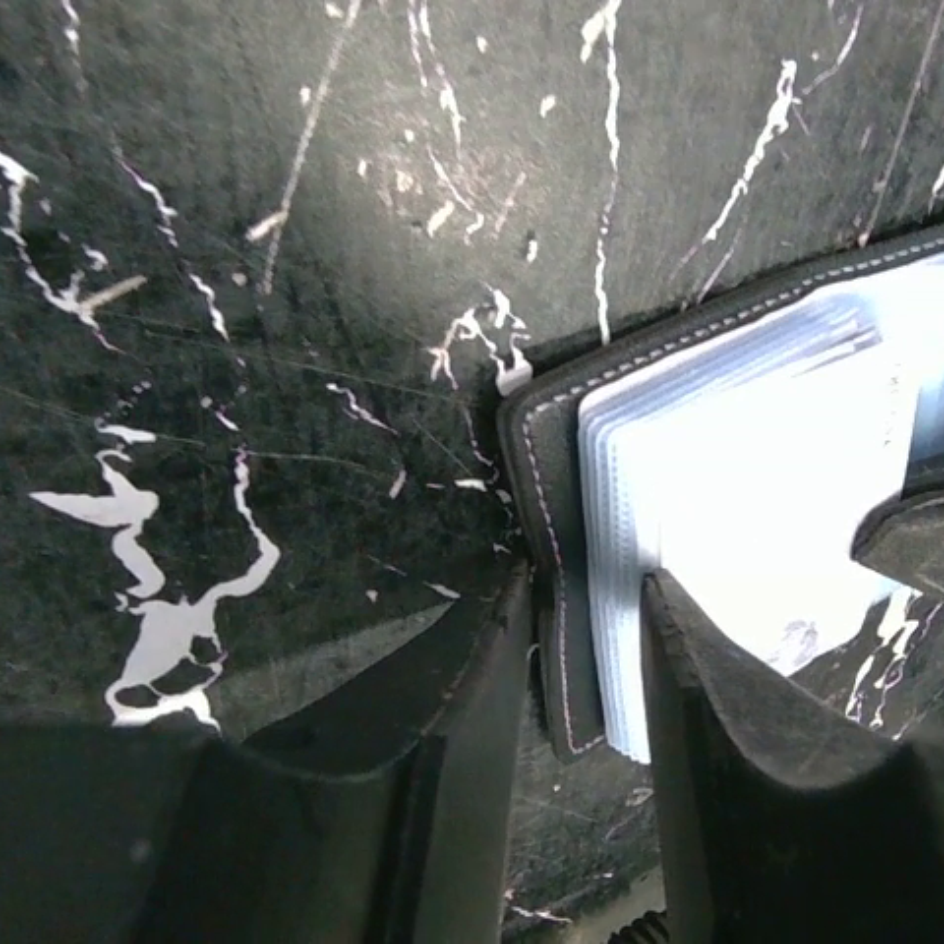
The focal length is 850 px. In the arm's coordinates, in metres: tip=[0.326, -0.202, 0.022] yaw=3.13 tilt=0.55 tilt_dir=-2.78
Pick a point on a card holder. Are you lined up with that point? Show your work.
Card holder: at (541, 412)
Spot straight below the gripper: (571, 571)
Error right in the picture ≈ -0.005 m
Error up in the picture ≈ 0.036 m
Picture right, in the arm's axes = (cos(yaw), sin(yaw)) = (cos(3.13), sin(3.13)) = (-1.000, 0.012)
Picture up, in the arm's axes = (-sin(yaw), cos(yaw)) = (-0.012, -1.000)
Move = error right × picture right + error up × picture up = -0.005 × (-1.000, 0.012) + 0.036 × (-0.012, -1.000) = (0.005, -0.036) m
New position = tip + move = (0.326, -0.202) + (0.005, -0.036) = (0.331, -0.238) m
Distance to move = √(0.005² + (-0.036)²) = 0.036 m
Lined up (within 0.02 m)? 0.036 ≥ 0.02, so no
